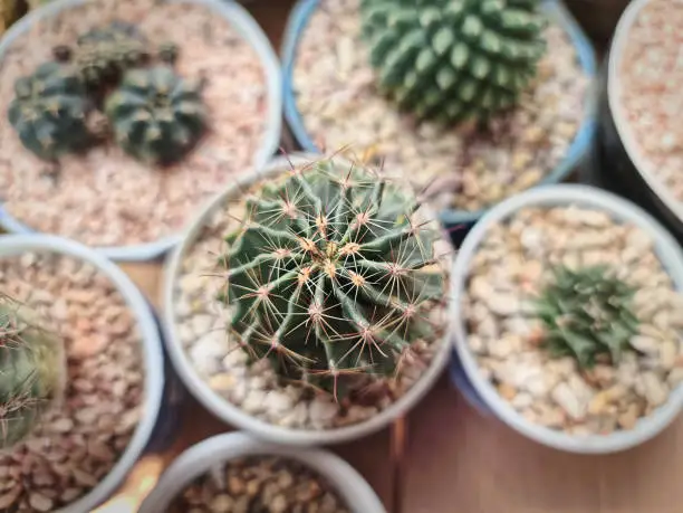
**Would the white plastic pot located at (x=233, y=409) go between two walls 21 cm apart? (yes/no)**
Yes

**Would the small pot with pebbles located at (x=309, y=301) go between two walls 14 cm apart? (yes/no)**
Yes

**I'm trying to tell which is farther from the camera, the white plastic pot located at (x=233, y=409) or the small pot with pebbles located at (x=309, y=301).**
The white plastic pot

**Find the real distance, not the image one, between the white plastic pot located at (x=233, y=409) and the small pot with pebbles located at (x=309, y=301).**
0.064 m

